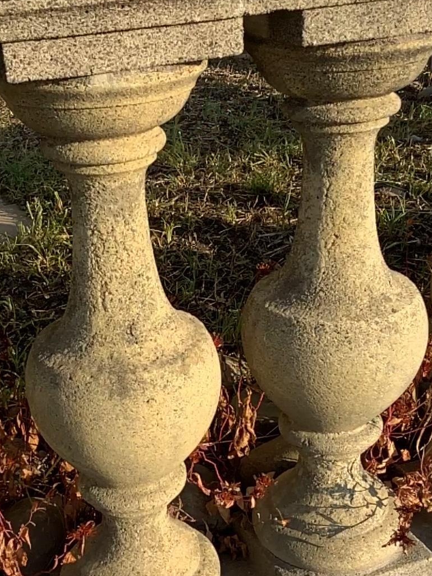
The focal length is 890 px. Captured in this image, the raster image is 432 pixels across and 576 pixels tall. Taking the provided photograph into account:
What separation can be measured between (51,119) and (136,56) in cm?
10

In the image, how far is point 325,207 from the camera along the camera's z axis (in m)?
0.93

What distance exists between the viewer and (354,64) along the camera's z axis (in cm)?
84

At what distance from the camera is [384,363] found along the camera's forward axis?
3.13 feet

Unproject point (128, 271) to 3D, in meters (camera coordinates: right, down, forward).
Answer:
(-0.08, -0.02, 0.86)

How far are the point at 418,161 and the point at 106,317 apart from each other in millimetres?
1712

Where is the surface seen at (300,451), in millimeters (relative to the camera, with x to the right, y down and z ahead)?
(102, 199, 1086)

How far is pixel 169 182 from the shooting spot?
7.49 ft

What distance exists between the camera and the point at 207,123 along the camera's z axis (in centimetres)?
294

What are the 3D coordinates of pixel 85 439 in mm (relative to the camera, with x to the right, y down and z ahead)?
(-126, 147, 855)

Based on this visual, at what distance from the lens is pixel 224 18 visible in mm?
734

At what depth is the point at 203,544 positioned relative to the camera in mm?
1038

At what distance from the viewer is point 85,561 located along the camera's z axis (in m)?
1.00

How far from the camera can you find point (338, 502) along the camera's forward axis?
106 centimetres
